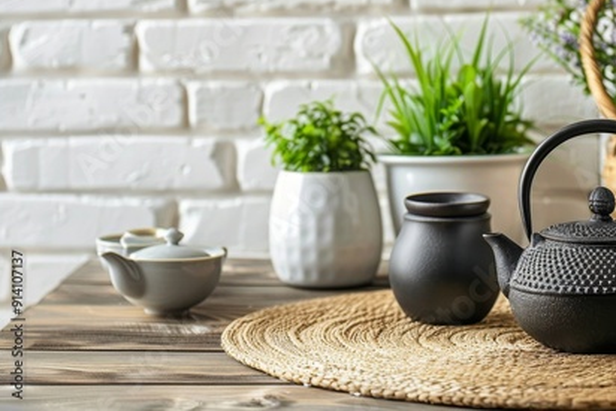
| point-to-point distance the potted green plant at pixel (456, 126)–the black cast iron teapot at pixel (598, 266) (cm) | 37 |
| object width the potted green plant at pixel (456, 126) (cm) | 13 |
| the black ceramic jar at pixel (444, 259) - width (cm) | 8 |
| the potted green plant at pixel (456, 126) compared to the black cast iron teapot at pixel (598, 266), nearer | black cast iron teapot |
